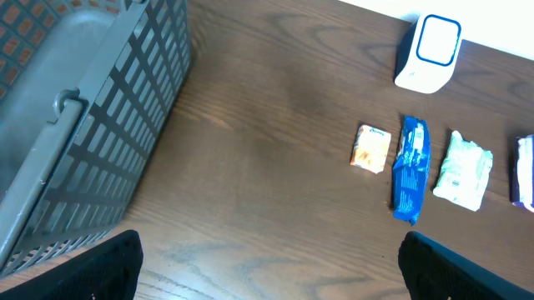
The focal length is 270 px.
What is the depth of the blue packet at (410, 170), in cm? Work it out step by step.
True size ≈ 18.5 cm
Edge pixels: (400, 219), (421, 120)
Size in pixels = √((421 - 400)² + (219 - 120)²) = 101 px
Depth = focal length · true size / size in pixels = 270 · 18.5 / 101 = 49.5 cm
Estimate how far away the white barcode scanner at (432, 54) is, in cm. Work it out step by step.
True size ≈ 10.5 cm
Edge pixels: (399, 45), (456, 61)
Size in pixels = √((456 - 399)² + (61 - 45)²) = 59 px
Depth = focal length · true size / size in pixels = 270 · 10.5 / 59 = 48.1 cm
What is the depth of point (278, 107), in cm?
50.2
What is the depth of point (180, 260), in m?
0.417
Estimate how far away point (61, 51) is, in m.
0.471
